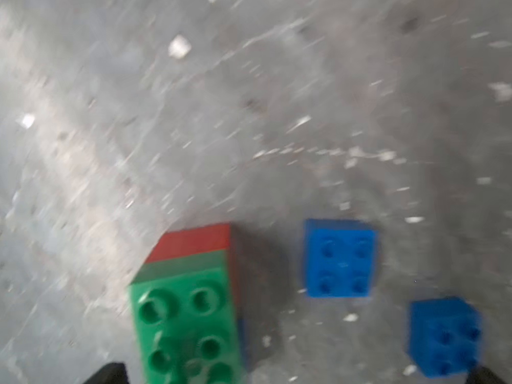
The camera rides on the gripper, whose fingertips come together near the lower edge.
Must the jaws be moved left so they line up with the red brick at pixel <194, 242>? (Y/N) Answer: Y
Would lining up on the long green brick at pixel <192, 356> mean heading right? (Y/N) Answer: N
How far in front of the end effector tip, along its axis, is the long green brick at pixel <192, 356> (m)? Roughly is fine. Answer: about 0.02m
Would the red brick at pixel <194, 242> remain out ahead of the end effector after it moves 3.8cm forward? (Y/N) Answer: Y
